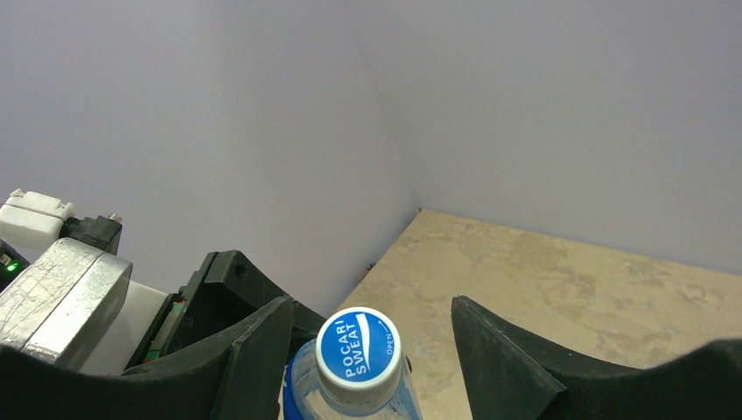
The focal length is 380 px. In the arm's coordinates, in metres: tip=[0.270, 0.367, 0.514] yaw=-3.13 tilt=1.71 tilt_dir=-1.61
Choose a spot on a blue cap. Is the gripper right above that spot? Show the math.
Blue cap: pixel (360, 348)
Going straight down, the gripper lands: below the picture
Gap right in the picture ≈ -0.001 m
Gap up in the picture ≈ -0.022 m (as if seen from straight overhead; perspective puts the point's pixel above the landing spot)
Picture right, in the arm's axes = (cos(yaw), sin(yaw)) = (cos(-3.13), sin(-3.13)) = (-1.000, -0.012)
Picture up, in the arm's axes = (-sin(yaw), cos(yaw)) = (0.012, -1.000)
Move = gap right × picture right + gap up × picture up = -0.001 × (-1.000, -0.012) + (-0.022) × (0.012, -1.000) = (0.001, 0.022) m
Target = tip + move = (0.270, 0.367) + (0.001, 0.022) = (0.271, 0.389) m
Length of the move = √(0.001² + 0.022²) = 0.022 m
Lined up (within 0.02 m)? 0.022 ≥ 0.02, so no
